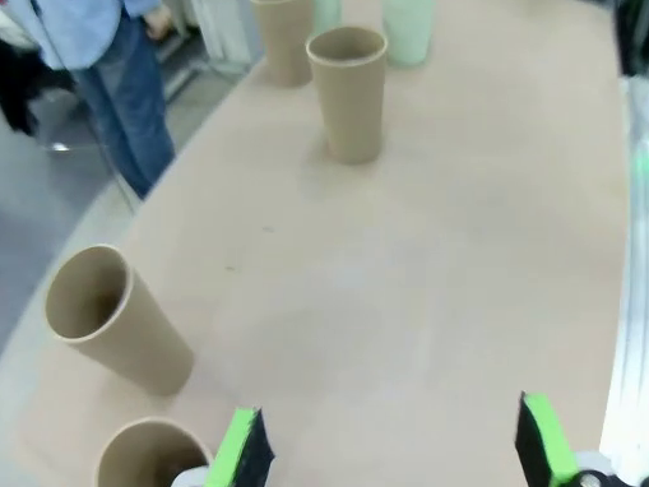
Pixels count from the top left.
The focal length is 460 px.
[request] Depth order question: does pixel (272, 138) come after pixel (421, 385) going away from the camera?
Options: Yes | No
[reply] Yes
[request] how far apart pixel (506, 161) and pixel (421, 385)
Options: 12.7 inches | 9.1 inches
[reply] 12.7 inches
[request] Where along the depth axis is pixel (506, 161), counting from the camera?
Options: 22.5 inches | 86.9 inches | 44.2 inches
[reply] 22.5 inches
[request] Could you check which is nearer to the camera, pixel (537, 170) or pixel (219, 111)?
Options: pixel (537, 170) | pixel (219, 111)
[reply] pixel (537, 170)
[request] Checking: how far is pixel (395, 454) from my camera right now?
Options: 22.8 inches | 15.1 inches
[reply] 15.1 inches
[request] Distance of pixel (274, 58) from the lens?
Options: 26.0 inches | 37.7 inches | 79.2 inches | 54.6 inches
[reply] 26.0 inches
